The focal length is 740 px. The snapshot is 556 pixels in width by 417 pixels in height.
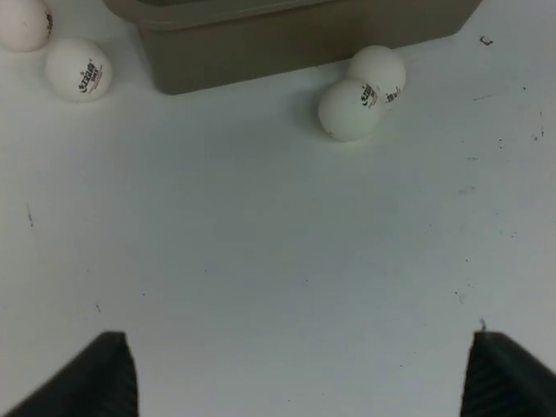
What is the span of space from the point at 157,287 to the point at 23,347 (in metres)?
0.072

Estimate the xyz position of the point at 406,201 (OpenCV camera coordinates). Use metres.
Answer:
(0.079, -0.004, 0.454)

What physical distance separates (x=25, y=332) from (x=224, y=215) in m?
0.125

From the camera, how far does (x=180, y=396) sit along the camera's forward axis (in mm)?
359

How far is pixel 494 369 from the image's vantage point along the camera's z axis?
0.103m

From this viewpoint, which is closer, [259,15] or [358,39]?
[259,15]

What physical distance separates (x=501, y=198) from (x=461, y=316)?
3.81 inches

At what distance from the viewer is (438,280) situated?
42.1 cm

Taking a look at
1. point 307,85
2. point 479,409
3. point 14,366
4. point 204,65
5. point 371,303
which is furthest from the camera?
point 307,85

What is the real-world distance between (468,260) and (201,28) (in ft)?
0.674

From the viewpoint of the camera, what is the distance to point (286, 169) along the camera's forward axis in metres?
0.458

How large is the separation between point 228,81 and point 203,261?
0.141 m

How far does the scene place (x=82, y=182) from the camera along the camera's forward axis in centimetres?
43.2

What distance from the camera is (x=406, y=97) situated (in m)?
0.514

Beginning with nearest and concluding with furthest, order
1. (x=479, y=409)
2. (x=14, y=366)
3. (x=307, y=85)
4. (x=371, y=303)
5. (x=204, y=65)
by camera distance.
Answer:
1. (x=479, y=409)
2. (x=14, y=366)
3. (x=371, y=303)
4. (x=204, y=65)
5. (x=307, y=85)

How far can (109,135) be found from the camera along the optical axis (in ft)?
1.495

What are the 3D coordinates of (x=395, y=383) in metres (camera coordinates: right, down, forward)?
(0.060, 0.090, 0.378)

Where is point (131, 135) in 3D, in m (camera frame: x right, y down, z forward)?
(-0.091, -0.045, 0.458)

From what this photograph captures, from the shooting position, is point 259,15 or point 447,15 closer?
point 259,15

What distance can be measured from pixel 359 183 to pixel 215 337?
14.1 cm

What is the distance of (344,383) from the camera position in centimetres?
37.4

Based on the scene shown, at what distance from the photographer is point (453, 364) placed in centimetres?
38.9

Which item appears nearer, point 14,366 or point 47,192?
point 14,366
